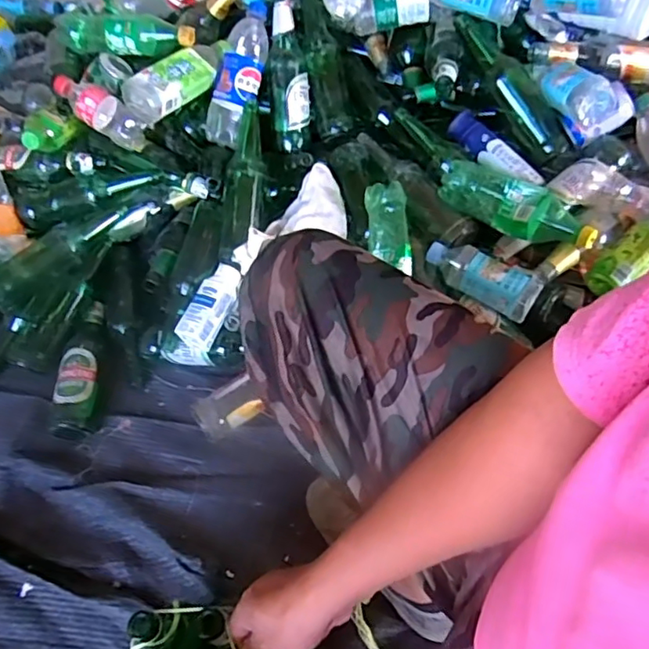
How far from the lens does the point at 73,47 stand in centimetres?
101.6

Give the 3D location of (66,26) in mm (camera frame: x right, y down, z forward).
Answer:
(-438, -505, 995)

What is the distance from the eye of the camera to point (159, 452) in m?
0.901

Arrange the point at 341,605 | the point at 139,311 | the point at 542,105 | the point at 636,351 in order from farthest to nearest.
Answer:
1. the point at 139,311
2. the point at 542,105
3. the point at 341,605
4. the point at 636,351

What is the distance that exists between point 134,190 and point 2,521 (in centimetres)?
56.2

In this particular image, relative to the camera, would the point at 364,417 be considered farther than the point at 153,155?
No

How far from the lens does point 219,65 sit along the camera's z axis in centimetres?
95.0

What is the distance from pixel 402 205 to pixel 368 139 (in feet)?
0.595

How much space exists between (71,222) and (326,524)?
65.2cm

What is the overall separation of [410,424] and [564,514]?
6.40 inches

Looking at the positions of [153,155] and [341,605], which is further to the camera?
[153,155]

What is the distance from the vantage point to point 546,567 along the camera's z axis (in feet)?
0.999

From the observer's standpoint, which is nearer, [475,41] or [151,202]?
[475,41]

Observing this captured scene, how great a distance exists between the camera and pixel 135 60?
99.0cm

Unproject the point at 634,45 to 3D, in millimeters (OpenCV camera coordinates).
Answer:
(471, -423, 887)

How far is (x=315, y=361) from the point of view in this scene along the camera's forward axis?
47.0 centimetres

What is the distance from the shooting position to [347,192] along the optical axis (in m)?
0.944

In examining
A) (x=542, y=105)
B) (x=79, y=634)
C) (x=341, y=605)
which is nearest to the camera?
(x=341, y=605)

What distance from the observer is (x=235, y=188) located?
3.009 feet

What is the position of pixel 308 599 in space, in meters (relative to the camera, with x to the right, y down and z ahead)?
(-0.013, 0.219, 0.457)

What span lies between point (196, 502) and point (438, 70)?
73.6 cm

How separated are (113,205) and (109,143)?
0.110m

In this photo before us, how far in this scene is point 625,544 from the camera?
0.837 ft
